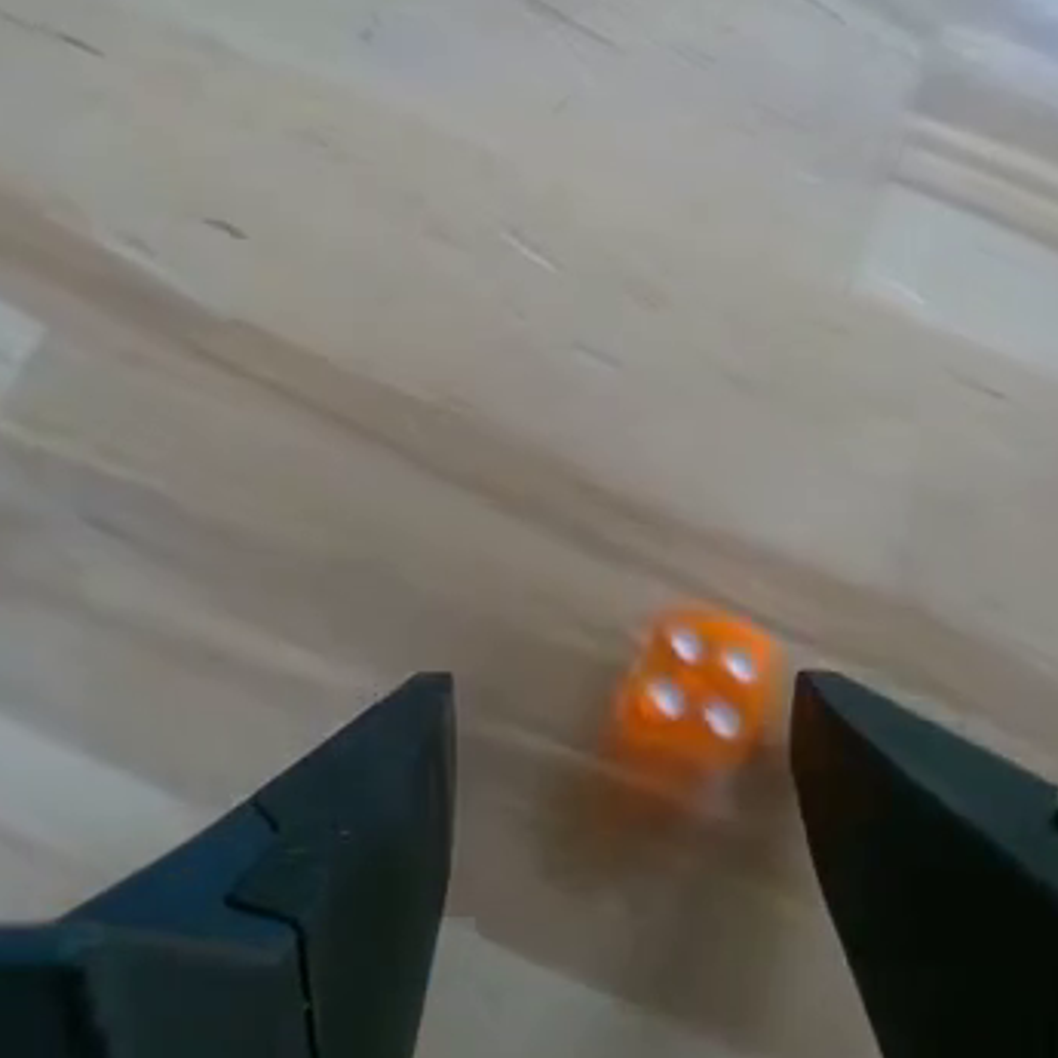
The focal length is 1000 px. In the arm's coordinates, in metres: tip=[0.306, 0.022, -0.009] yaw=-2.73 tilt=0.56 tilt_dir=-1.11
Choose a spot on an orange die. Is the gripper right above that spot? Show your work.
Orange die: at (694, 697)
Where the gripper would land: (639, 705)
Error right in the image ≈ 0.007 m
Error up in the image ≈ 0.000 m
Image right, in the arm's axes = (cos(yaw), sin(yaw)) = (cos(-2.73), sin(-2.73)) = (-0.916, -0.400)
Image up, in the arm's axes = (-sin(yaw), cos(yaw)) = (0.400, -0.916)
Move = error right · image right + error up · image up = 0.007 · (-0.916, -0.400) + 0.000 · (0.400, -0.916) = (-0.006, -0.003) m
Goal = tip + move = (0.306, 0.022) + (-0.006, -0.003) = (0.300, 0.019) m
Distance to move = √((-0.006)² + (-0.003)²) = 0.007 m
Lined up (within 0.02 m)? 0.007 < 0.02, so yes
